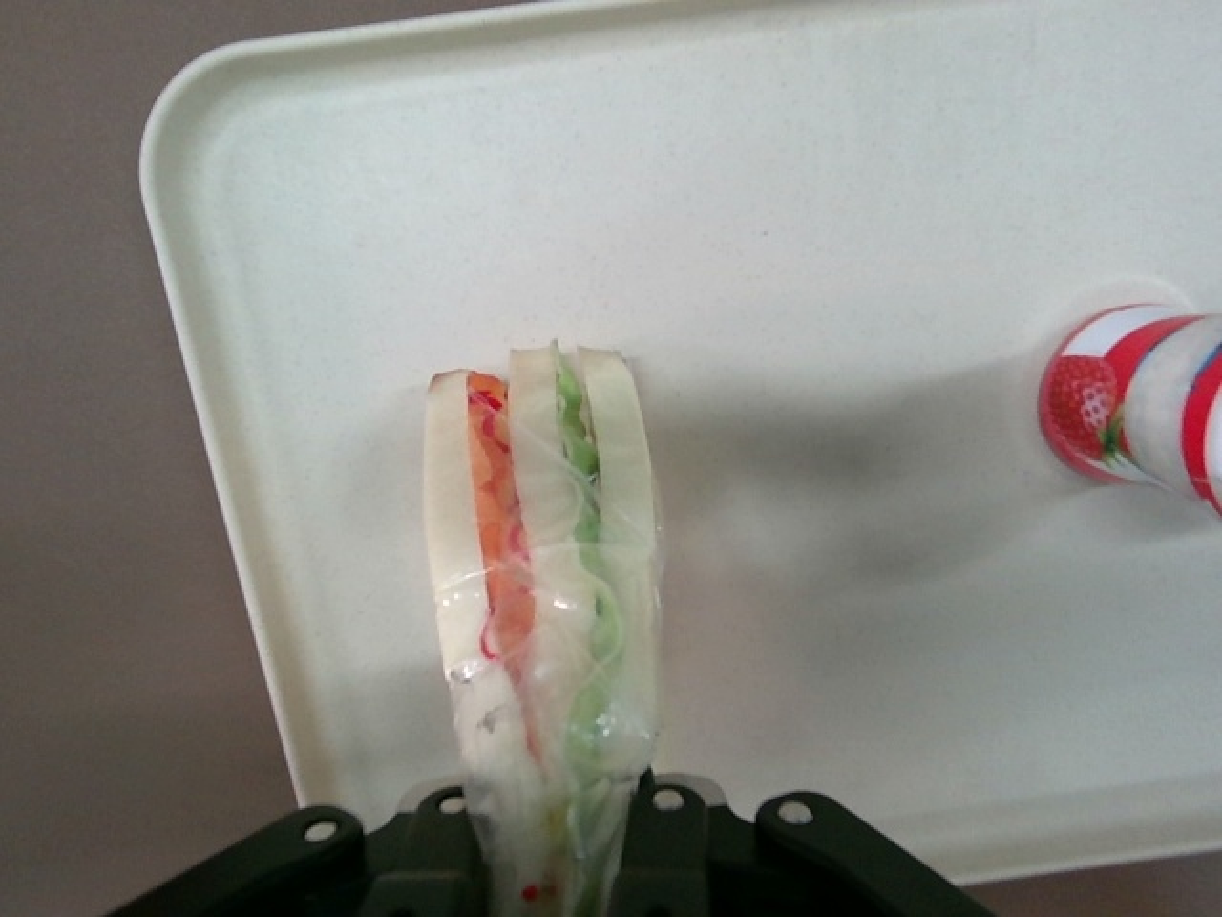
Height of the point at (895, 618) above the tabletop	0.000 metres
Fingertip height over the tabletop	0.059 metres
